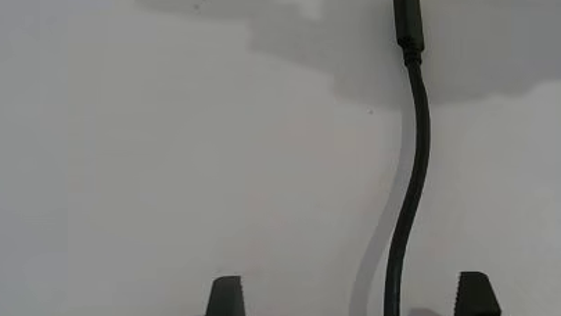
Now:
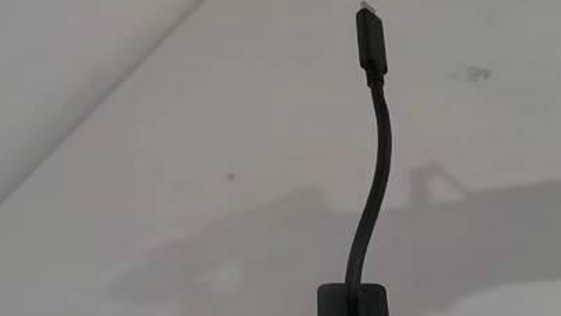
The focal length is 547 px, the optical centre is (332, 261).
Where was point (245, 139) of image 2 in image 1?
out of view
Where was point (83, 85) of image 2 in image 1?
out of view
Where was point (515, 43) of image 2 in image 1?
out of view
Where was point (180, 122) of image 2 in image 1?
out of view
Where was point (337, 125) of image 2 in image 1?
out of view
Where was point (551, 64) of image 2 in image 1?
out of view
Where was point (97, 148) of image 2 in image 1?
out of view
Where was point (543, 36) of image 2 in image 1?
out of view
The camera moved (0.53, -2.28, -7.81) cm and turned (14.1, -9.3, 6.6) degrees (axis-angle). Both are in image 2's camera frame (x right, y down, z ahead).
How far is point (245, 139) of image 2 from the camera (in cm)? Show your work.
Same point in image 1: out of view, so can't triangulate
Depth by eye ≈ 42.4 cm
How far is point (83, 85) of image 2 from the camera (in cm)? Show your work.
Same point in image 1: out of view, so can't triangulate
Depth by eye ≈ 49.6 cm
